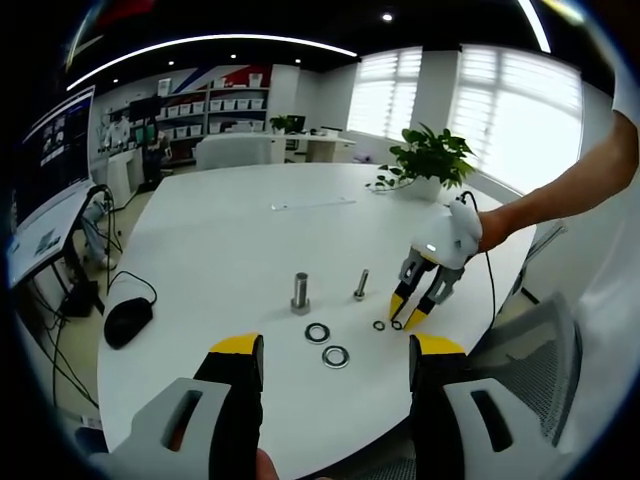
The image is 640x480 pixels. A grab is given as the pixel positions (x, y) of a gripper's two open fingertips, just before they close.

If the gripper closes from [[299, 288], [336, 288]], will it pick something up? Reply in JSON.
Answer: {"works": false, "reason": "finger_hits_object"}

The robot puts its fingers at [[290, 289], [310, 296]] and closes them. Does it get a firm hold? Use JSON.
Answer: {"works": true}

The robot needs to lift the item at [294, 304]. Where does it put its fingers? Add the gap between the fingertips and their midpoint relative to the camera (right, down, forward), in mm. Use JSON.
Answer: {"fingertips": [[289, 287], [312, 297]], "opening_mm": 40, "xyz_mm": [-45, 69, 301]}

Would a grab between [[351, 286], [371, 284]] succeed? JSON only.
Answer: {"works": true}

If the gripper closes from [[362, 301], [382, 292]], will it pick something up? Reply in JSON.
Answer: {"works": false, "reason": "misses"}

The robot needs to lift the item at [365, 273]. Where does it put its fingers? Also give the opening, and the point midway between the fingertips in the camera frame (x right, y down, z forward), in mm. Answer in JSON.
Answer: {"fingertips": [[351, 289], [371, 281]], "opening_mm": 44, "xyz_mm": [51, 68, 345]}

